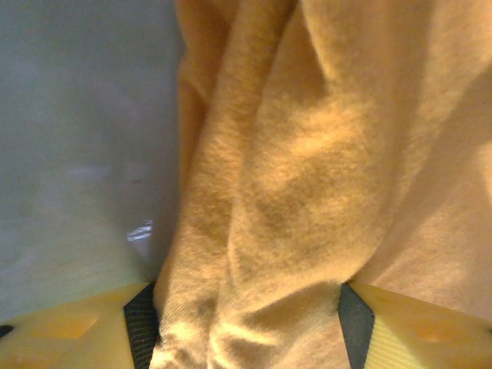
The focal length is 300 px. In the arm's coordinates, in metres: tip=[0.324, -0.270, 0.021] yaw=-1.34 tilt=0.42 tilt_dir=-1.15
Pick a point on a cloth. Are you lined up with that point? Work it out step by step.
Cloth: pixel (335, 117)
Spot straight below the gripper: (249, 278)
Gap right in the image ≈ 0.014 m
Gap up in the image ≈ 0.052 m
Image right, in the arm's axes = (cos(yaw), sin(yaw)) = (cos(-1.34), sin(-1.34)) = (0.229, -0.973)
Image up, in the arm's axes = (-sin(yaw), cos(yaw)) = (0.973, 0.229)
Move = gap right × image right + gap up × image up = 0.014 × (0.229, -0.973) + 0.052 × (0.973, 0.229) = (0.054, -0.002) m
Goal = tip + move = (0.324, -0.270) + (0.054, -0.002) = (0.378, -0.272) m
Distance to move = √(0.054² + (-0.002)²) = 0.054 m
Lined up (within 0.02 m)? 0.054 ≥ 0.02, so no
